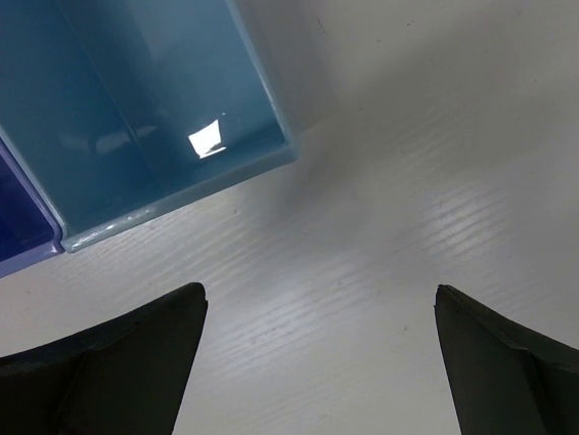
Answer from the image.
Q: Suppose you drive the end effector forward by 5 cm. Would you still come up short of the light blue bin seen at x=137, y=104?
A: Yep.
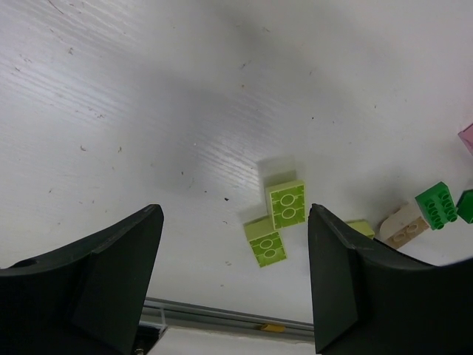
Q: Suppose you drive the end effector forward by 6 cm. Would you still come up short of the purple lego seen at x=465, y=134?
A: Yep.
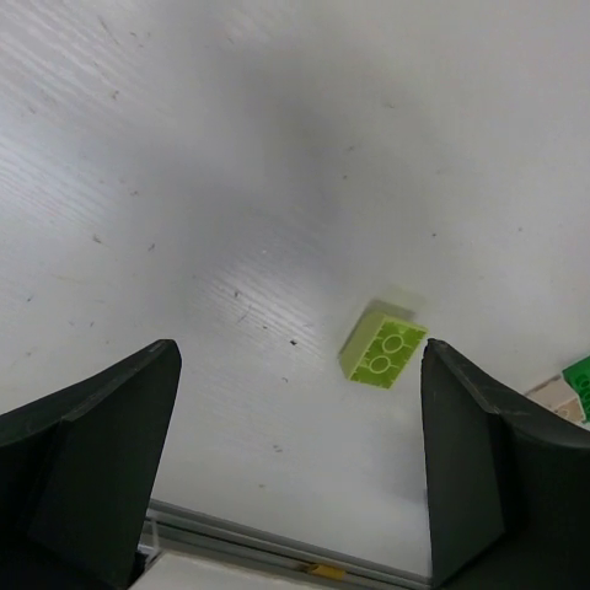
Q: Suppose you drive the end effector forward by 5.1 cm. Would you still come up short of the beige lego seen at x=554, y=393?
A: Yep.
